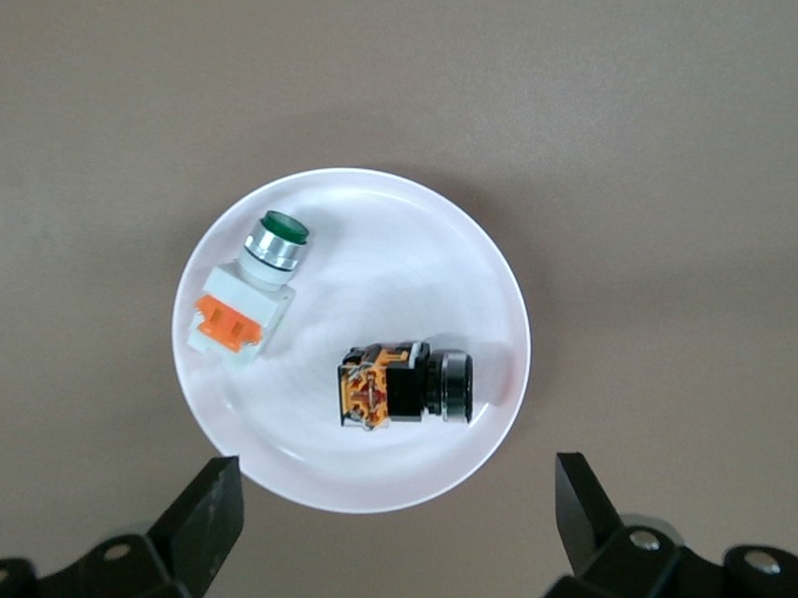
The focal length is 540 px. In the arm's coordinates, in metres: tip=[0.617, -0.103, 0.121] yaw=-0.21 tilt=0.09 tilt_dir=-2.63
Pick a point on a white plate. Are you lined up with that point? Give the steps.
White plate: pixel (397, 266)
Where the gripper would land: (425, 344)
Offset right in the picture: about -0.015 m
Offset up in the picture: about 0.040 m
Picture right, in the arm's axes = (cos(yaw), sin(yaw)) = (cos(-0.21), sin(-0.21)) = (0.978, -0.208)
Picture up, in the arm's axes = (-sin(yaw), cos(yaw)) = (0.208, 0.978)
Move = offset right * picture right + offset up * picture up = -0.015 * (0.978, -0.208) + 0.040 * (0.208, 0.978) = (-0.006, 0.042) m
New position = tip + move = (0.617, -0.103) + (-0.006, 0.042) = (0.611, -0.061) m
Distance to move = sqrt((-0.006)^2 + 0.042^2) = 0.042 m
Lined up (within 0.02 m)? 0.042 >= 0.02, so no
